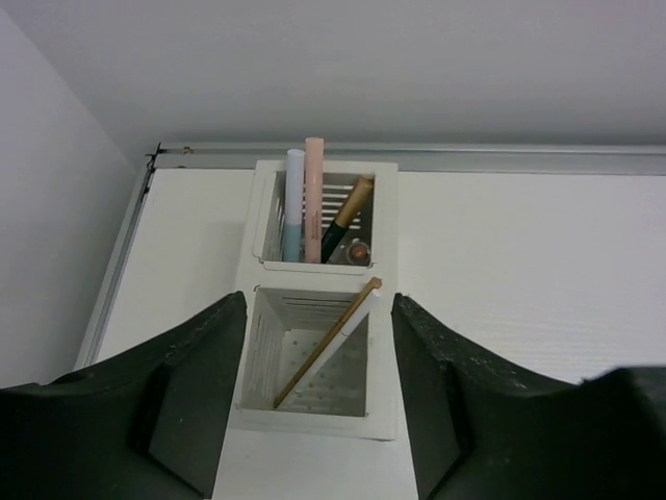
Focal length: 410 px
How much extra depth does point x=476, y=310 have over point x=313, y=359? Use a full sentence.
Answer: The depth gap between point x=313, y=359 and the farther point x=476, y=310 is 8.9 cm.
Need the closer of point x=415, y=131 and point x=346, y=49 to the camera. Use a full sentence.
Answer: Weighing point x=415, y=131 against point x=346, y=49 for camera distance, the nearer is point x=346, y=49.
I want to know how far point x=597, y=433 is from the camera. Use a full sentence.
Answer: The camera sees point x=597, y=433 at a depth of 3.7 cm.
